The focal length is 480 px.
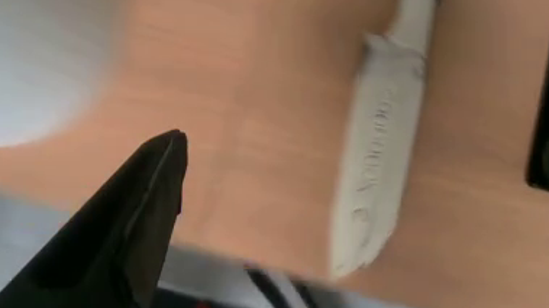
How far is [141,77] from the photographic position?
33.1 cm

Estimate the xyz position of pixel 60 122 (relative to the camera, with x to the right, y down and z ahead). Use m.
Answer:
(-0.144, -0.022, 0.341)

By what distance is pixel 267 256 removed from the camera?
295 mm

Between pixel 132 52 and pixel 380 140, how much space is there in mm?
178

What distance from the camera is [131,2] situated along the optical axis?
343mm

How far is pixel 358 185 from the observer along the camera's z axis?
11.13 inches

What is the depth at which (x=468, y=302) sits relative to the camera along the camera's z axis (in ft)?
0.923

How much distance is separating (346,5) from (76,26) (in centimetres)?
17.5

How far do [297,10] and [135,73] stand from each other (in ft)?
0.382

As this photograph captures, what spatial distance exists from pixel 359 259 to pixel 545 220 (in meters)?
0.115

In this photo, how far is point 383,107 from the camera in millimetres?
288

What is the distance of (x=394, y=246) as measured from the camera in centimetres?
29.2

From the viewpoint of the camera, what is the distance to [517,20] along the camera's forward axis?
0.942 feet

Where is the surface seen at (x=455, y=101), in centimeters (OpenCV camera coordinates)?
(11.4, -3.3, 28.9)

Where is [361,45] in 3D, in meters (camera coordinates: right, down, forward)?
(0.057, -0.071, 0.305)

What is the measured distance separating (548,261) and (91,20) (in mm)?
328

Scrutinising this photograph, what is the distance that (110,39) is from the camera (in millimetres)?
340

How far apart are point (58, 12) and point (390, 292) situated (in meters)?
0.268
